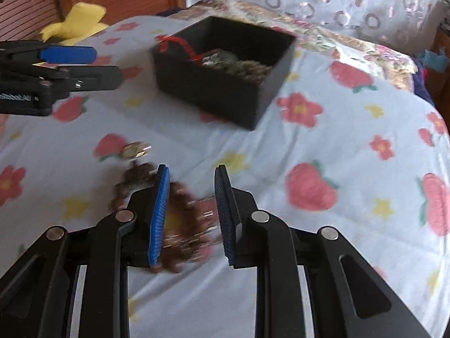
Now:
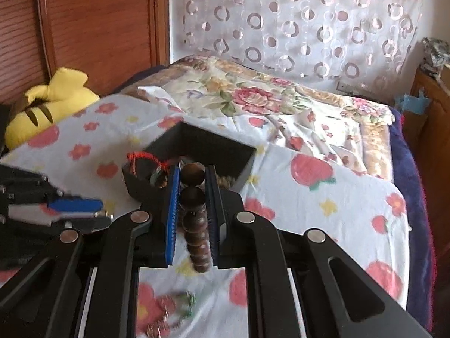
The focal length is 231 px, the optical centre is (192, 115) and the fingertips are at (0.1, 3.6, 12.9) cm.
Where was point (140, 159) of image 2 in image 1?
[170, 42]
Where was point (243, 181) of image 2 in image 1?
[282, 75]
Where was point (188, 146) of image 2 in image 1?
[221, 41]
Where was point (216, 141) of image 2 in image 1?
[252, 33]
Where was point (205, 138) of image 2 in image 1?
[240, 31]
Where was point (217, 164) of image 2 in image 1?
[252, 56]
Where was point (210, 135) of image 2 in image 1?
[245, 27]
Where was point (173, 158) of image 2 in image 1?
[205, 52]
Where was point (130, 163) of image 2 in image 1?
[159, 45]
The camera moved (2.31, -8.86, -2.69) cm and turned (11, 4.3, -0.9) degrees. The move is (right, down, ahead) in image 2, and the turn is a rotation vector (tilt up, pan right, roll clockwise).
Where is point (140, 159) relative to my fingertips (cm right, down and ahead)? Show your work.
In image 1: (170, 42)
Lens distortion: small
Corrected for the turn = (170, 42) rotated by (-11, -4.3, 0.9) degrees = (154, 88)
Shift in y = 88 − 159 = -71 px
Pixels from centre = 88 − 115 = -27 px
Depth = (focal length × move down − pixels from centre × move ahead) ÷ shift = (231 × (-8.86) − (-27) × (-2.69)) ÷ (-71) = (-2046.66 − 72.63) ÷ (-71) = -2119.29 ÷ (-71) = 29.8 cm
Right of the camera = (x − centre x) × depth ÷ focal length = (140 − 192) × 29.8 ÷ 231 = -6.7 cm
Down from the camera = (y − centre y) × depth ÷ focal length = (159 − 115) × 29.8 ÷ 231 = 5.7 cm
From the fingertips = (right, down, depth) − fingertips = (-6.7, 5.7, 29.8) − (0.1, 3.6, 12.9) = (-6.8, 2.1, 16.9) cm
Would the fingertips close on that exact spot? no
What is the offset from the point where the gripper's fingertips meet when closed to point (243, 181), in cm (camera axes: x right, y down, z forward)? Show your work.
In image 1: (282, 75)
Lens distortion: too large to triangulate
Estimated depth ≈ 29.2 cm
Right of the camera ≈ 6.8 cm
Down from the camera ≈ 8.7 cm
From the fingertips = (right, down, depth) − fingertips = (6.8, 8.7, 29.2) − (0.1, 3.6, 12.9) = (6.7, 5.1, 16.3) cm
Would the fingertips close on that exact spot? no
